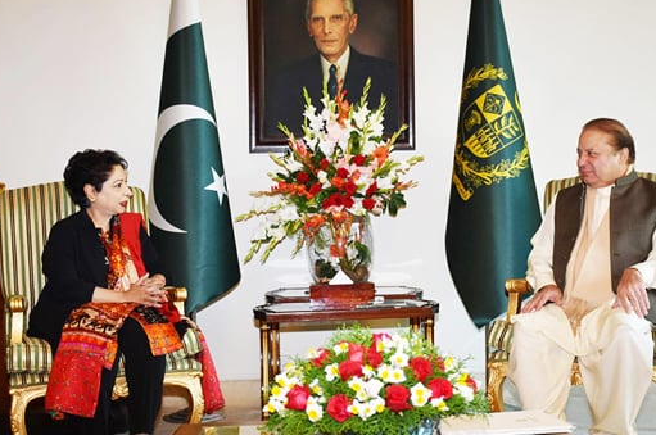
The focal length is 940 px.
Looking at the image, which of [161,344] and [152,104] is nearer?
[161,344]

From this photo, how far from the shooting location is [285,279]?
505 cm

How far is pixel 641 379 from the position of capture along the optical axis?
3665 millimetres

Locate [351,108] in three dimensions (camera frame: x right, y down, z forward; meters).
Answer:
(0.10, -0.47, 4.03)

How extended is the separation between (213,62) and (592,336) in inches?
96.6

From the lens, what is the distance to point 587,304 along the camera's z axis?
159 inches

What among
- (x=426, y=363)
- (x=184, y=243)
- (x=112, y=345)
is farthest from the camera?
(x=184, y=243)

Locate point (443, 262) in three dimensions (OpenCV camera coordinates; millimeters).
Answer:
(629, 245, 5084)

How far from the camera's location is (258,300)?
16.6ft

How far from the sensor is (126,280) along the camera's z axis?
401 cm

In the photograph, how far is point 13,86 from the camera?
4.98 metres

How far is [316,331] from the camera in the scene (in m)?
5.07

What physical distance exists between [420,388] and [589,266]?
2.03 m

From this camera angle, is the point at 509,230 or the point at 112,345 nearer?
the point at 112,345

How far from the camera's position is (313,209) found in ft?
13.3

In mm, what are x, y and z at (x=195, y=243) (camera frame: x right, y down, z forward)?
(-650, 126, 4612)

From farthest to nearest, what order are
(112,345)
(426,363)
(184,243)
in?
1. (184,243)
2. (112,345)
3. (426,363)

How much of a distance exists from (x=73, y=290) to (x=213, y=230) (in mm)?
985

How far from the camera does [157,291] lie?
3.84m

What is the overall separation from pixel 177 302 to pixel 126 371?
0.42 meters

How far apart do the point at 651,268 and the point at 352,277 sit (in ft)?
4.17

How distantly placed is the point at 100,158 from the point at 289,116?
1.27 m

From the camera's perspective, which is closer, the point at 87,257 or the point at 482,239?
the point at 87,257
